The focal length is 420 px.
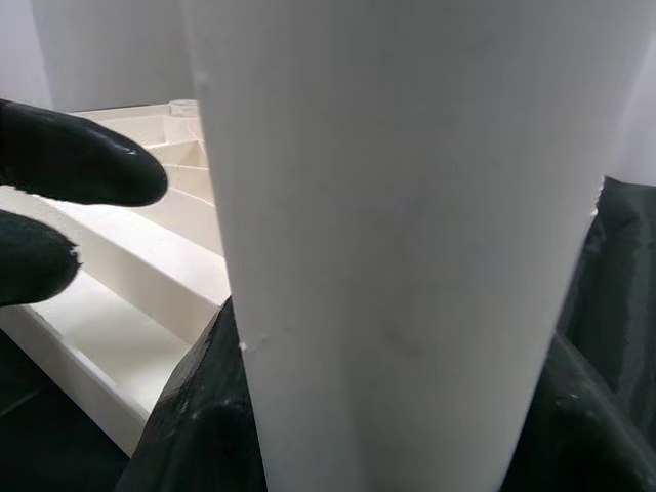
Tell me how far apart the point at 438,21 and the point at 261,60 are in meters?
0.019

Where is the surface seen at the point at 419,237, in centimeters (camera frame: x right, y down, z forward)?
(1.1, 0.0, 5.0)

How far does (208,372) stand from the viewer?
61 mm

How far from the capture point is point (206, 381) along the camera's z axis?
60 millimetres

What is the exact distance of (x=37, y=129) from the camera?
121 millimetres

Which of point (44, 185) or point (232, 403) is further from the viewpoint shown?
point (44, 185)

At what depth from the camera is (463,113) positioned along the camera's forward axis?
45 mm

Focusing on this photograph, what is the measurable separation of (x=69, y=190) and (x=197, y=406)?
0.097m

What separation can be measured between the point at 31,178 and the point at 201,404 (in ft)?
0.347

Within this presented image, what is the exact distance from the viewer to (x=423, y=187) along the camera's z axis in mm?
48

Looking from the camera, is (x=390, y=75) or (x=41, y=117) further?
(x=41, y=117)

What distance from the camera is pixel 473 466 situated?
0.057m

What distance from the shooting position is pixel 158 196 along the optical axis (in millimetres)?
134

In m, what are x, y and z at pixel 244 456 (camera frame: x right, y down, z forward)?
(-0.012, 0.031, 0.059)

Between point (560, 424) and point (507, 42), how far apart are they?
0.050 m

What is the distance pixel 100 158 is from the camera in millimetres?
119

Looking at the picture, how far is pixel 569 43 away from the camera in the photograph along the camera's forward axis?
0.146ft

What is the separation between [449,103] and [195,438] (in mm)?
52

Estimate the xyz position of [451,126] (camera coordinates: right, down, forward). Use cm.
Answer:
(1.3, -1.2, 4.5)

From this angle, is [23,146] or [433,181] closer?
[433,181]
